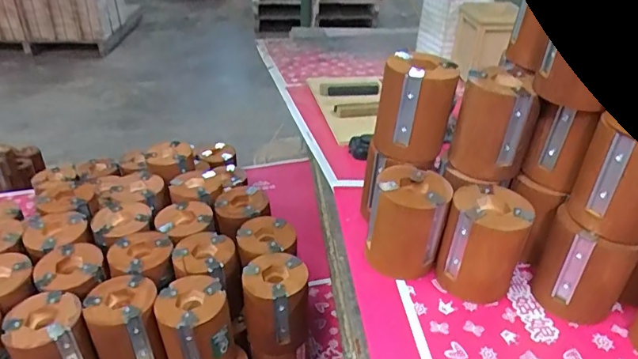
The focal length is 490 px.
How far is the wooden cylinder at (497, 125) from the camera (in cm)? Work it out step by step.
Edge pixels: (511, 63), (479, 182)
True size ≈ 13.2 cm
Apparent size = √((511 - 479)² + (182 - 63)²) = 123 px
Distance from the camera = focal length × true size / apparent size = 490 × 13.2 / 123 = 52.6 cm
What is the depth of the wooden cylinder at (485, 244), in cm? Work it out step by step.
Edge pixels: (499, 186), (468, 301)
True size ≈ 12.6 cm
Apparent size = √((499 - 468)² + (301 - 186)²) = 119 px
Distance from the camera = focal length × true size / apparent size = 490 × 12.6 / 119 = 51.9 cm
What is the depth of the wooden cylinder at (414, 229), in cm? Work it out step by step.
Edge pixels: (420, 169), (390, 277)
True size ≈ 12.3 cm
Apparent size = √((420 - 390)² + (277 - 169)²) = 112 px
Distance from the camera = focal length × true size / apparent size = 490 × 12.3 / 112 = 53.8 cm
